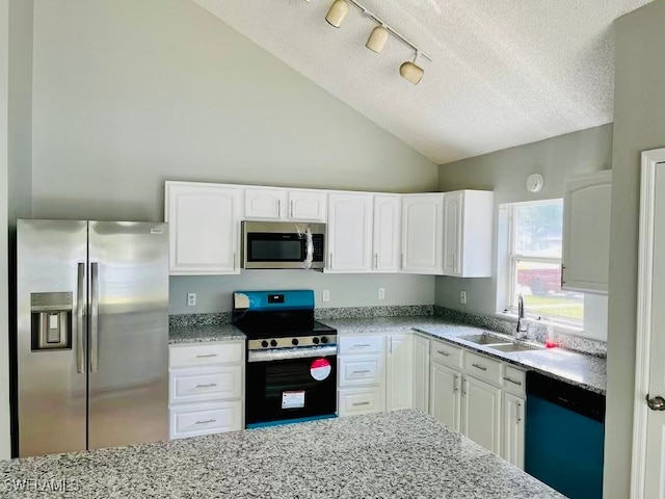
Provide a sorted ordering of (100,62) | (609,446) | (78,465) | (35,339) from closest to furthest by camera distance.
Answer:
1. (78,465)
2. (609,446)
3. (35,339)
4. (100,62)

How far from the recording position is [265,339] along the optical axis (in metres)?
3.67

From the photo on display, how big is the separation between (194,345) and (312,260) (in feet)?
3.79

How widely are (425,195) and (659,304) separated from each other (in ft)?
7.92

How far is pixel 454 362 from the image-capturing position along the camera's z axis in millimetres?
3637

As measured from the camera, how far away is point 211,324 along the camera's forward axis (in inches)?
161

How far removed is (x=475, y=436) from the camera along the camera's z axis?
3393mm

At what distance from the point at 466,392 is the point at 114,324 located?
97.3 inches

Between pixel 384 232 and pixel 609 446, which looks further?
pixel 384 232

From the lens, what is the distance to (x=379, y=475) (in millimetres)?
1376

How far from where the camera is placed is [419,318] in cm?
469

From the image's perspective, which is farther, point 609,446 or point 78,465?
point 609,446

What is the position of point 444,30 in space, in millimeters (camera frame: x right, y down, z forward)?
(687, -1345, 2971)

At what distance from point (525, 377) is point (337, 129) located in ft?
8.81

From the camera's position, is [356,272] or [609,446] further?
[356,272]

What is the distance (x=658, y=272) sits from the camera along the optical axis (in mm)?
2098

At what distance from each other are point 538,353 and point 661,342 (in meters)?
1.18

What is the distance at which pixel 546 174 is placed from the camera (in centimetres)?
360

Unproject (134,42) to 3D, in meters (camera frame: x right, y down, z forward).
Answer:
(-1.57, -1.64, 3.83)

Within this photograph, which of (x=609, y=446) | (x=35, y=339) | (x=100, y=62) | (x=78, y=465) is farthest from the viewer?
(x=100, y=62)

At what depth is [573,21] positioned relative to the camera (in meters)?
2.42

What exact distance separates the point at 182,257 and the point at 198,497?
266 cm

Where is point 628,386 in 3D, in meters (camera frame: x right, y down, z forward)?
(1.37, 0.63, 2.23)
